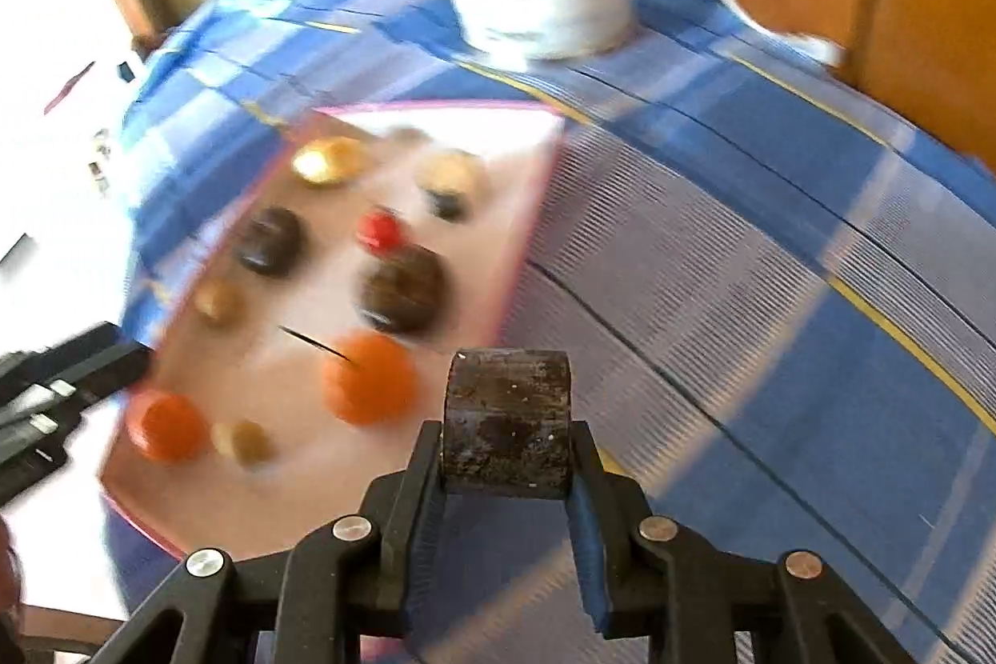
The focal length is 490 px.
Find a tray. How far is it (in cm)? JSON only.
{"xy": [254, 371], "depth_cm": 24.2}
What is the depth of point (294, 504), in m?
0.197
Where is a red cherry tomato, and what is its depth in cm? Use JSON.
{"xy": [382, 234], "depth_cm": 25.6}
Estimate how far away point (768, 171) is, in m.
0.267
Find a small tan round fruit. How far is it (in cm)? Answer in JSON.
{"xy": [240, 439], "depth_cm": 19.8}
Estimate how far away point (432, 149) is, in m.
0.321
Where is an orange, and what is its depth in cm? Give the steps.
Pixel: (374, 389)
Opposite edges: (355, 333), (378, 423)
Apparent size = sqrt((378 - 355)^2 + (423 - 333)^2) = 93 px
Physical size: about 3.9 cm
Distance = focal length * physical size / apparent size = 490 * 3.9 / 93 = 20.5 cm
